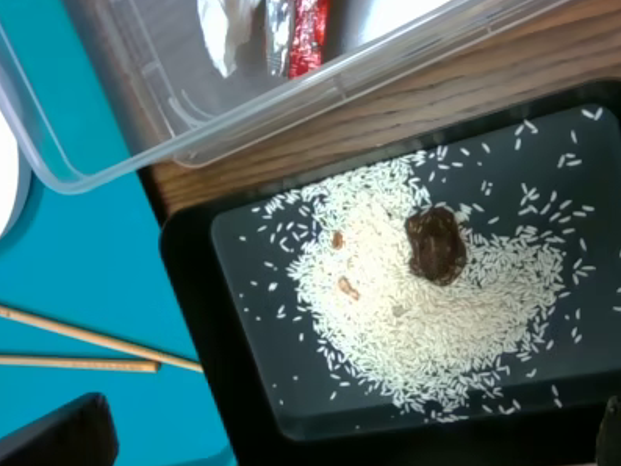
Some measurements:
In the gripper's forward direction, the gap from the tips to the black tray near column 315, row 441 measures 0.18 metres.
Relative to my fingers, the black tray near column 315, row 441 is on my left.
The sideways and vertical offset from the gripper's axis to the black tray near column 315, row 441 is 0.03 metres left and 0.20 metres down.
